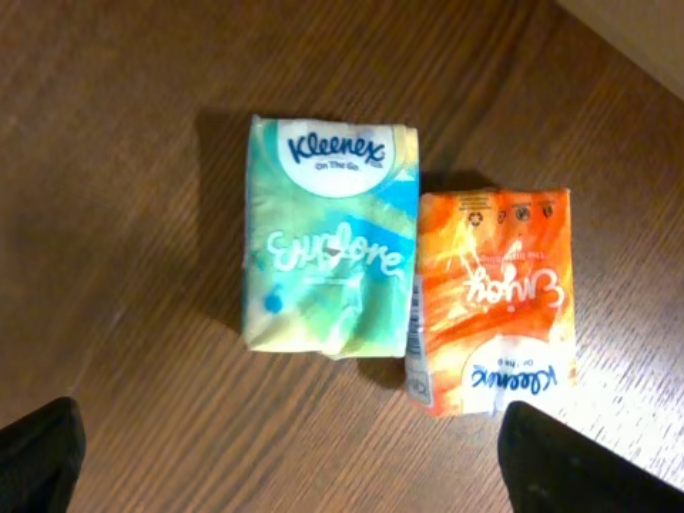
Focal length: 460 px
Measured horizontally, which is nearer the left border of the photo: the orange pack at (495, 299) or the green Kleenex pack at (329, 235)?
the green Kleenex pack
If the green Kleenex pack at (329, 235) were pulled directly toward the orange pack at (495, 299), would it move to the left or right in the image?
right
